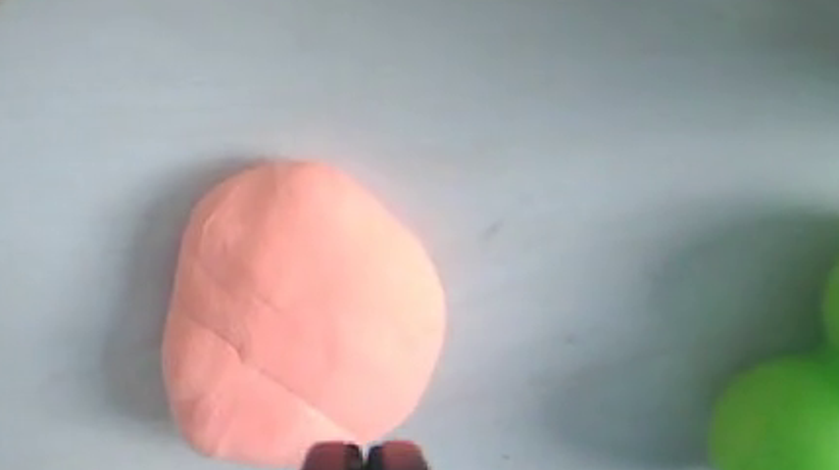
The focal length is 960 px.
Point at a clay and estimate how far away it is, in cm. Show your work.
Pixel: (304, 337)
Edge pixels: (279, 464), (336, 168)
Size in pixels = sqrt((336 - 279)^2 + (464 - 168)^2) = 301 px
Actual size ≈ 5.2 cm
Distance = focal length * actual size / size in pixels = 960 * 5.2 / 301 = 16.6 cm
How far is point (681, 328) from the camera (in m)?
0.174
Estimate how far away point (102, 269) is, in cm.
17.2
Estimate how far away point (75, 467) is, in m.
0.185
